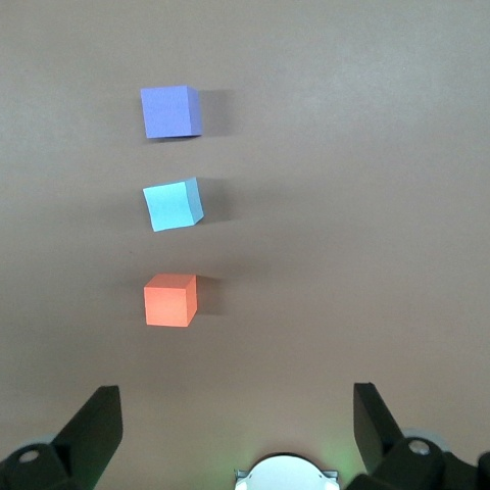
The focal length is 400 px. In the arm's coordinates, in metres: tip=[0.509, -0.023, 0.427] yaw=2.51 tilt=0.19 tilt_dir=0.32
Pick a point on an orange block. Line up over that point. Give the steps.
Orange block: pixel (169, 293)
Going straight down, the gripper lands at: (285, 208)
Error right in the picture ≈ -0.163 m
Error up in the picture ≈ -0.114 m
Picture right, in the arm's axes = (cos(yaw), sin(yaw)) = (cos(2.51), sin(2.51)) = (-0.807, 0.590)
Picture up, in the arm's axes = (-sin(yaw), cos(yaw)) = (-0.590, -0.807)
Move = error right * picture right + error up * picture up = -0.163 * (-0.807, 0.590) + (-0.114) * (-0.590, -0.807) = (0.199, -0.004) m
Target = tip + move = (0.509, -0.023) + (0.199, -0.004) = (0.708, -0.027) m
Distance to move = sqrt(0.199^2 + (-0.004)^2) = 0.199 m
Already lined up (within 0.02 m)? 0.199 >= 0.02, so no
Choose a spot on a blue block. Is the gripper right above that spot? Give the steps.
Blue block: pixel (174, 201)
Going straight down, the gripper lands at: (285, 208)
Error right in the picture ≈ -0.140 m
Error up in the picture ≈ 0.023 m
Picture right, in the arm's axes = (cos(yaw), sin(yaw)) = (cos(2.51), sin(2.51)) = (-0.807, 0.590)
Picture up, in the arm's axes = (-sin(yaw), cos(yaw)) = (-0.590, -0.807)
Move = error right * picture right + error up * picture up = -0.140 * (-0.807, 0.590) + 0.023 * (-0.590, -0.807) = (0.099, -0.101) m
Target = tip + move = (0.509, -0.023) + (0.099, -0.101) = (0.608, -0.124) m
Distance to move = sqrt(0.099^2 + (-0.101)^2) = 0.141 m
Lined up (within 0.02 m)? 0.141 >= 0.02, so no
